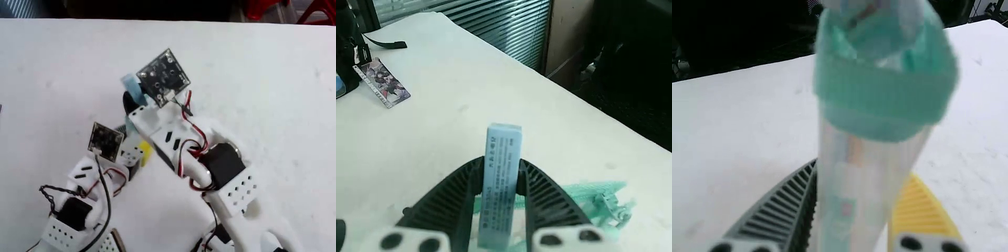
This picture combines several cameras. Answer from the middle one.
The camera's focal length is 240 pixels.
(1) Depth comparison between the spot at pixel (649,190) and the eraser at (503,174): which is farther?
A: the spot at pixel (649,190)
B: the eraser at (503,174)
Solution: A
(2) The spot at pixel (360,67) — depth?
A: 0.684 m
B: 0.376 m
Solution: B
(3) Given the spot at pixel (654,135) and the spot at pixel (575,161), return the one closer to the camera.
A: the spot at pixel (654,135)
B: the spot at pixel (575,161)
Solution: B
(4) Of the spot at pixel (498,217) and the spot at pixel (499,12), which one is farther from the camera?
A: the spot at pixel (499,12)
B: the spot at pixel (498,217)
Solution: A
